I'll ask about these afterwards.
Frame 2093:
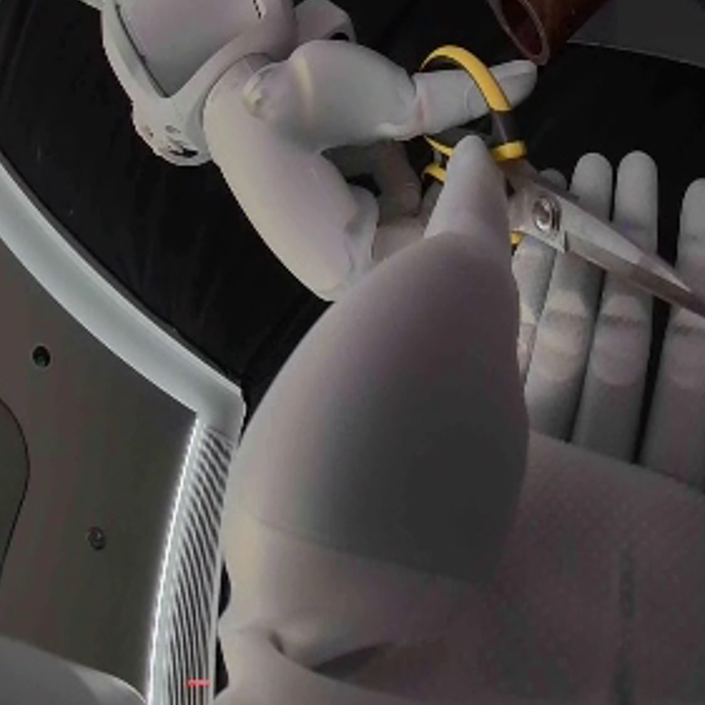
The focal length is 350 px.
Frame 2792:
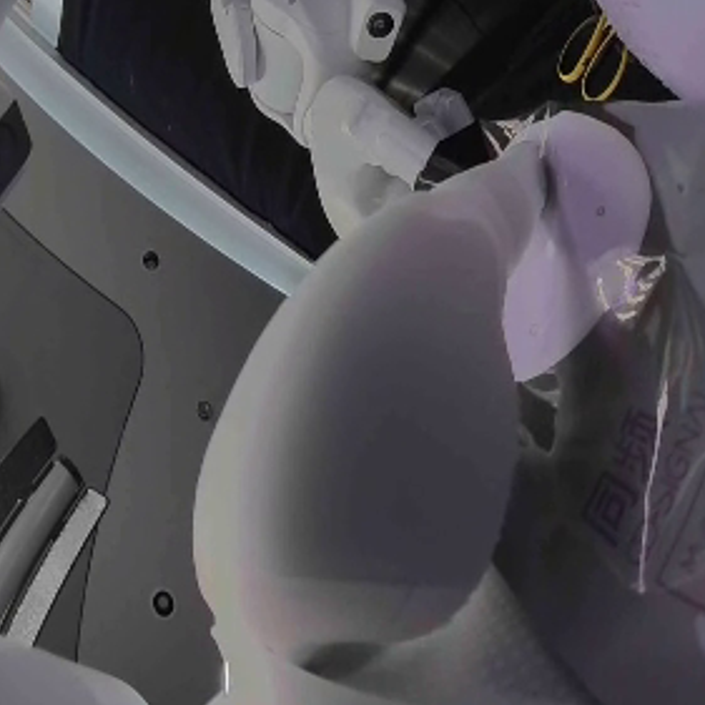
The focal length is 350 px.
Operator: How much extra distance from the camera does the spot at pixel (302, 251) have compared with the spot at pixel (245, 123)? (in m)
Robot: 0.55 m
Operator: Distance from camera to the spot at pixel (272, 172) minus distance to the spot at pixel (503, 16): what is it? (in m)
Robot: 0.73 m
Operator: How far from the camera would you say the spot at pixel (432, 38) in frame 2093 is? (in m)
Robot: 0.83 m
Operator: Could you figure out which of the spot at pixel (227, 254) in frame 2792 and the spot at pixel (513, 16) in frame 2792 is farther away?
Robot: the spot at pixel (227, 254) in frame 2792
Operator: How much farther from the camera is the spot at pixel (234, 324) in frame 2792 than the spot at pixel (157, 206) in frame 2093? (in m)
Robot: 0.37 m
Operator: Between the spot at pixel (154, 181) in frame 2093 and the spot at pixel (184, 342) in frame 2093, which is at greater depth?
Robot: the spot at pixel (184, 342) in frame 2093
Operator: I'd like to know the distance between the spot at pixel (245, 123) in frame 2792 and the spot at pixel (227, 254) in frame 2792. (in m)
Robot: 0.52 m
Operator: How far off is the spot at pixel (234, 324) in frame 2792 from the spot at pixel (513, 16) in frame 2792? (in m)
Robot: 1.52 m
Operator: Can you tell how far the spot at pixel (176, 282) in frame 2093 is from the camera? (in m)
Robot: 1.44 m
